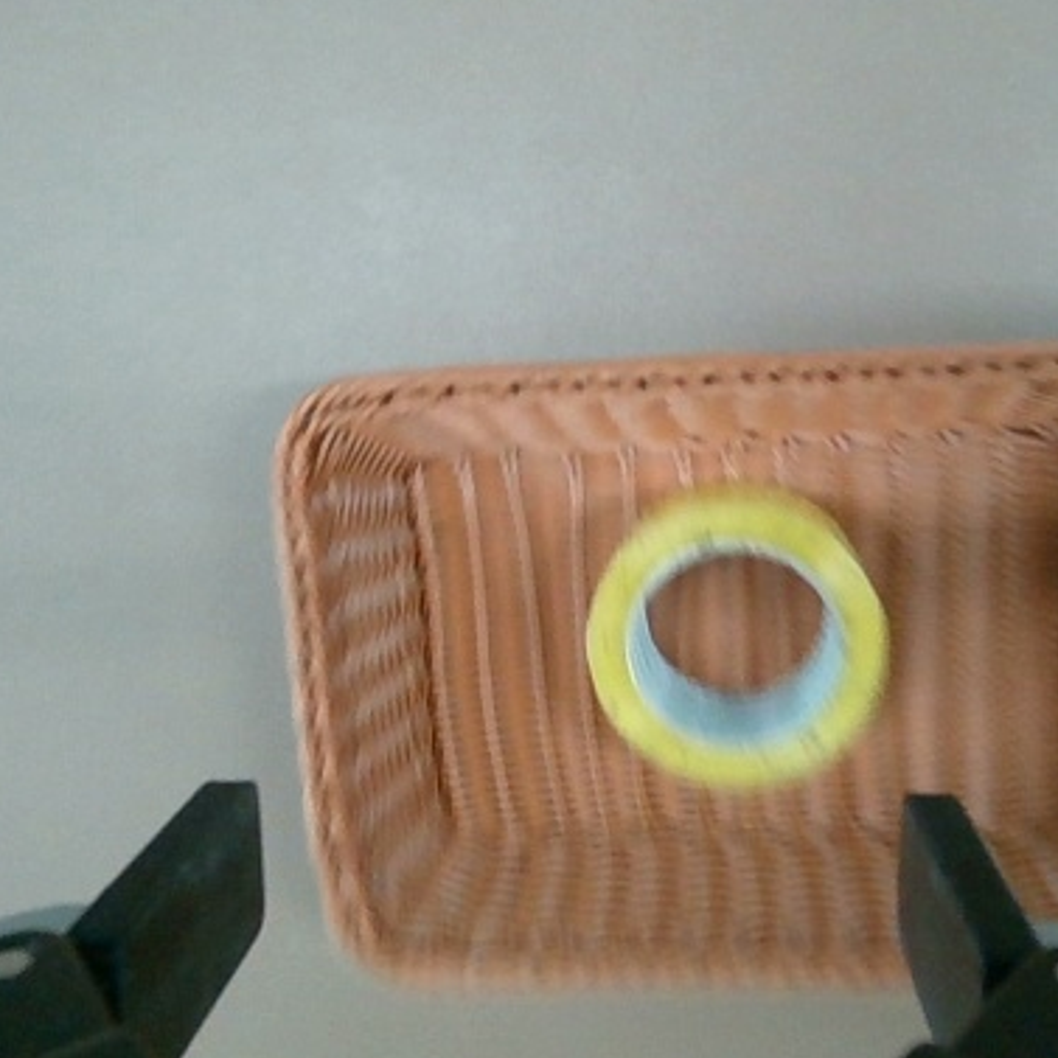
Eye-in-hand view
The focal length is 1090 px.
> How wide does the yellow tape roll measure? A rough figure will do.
11 cm
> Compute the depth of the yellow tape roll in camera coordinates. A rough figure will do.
43 cm
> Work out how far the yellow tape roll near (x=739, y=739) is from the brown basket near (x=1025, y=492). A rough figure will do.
15 cm
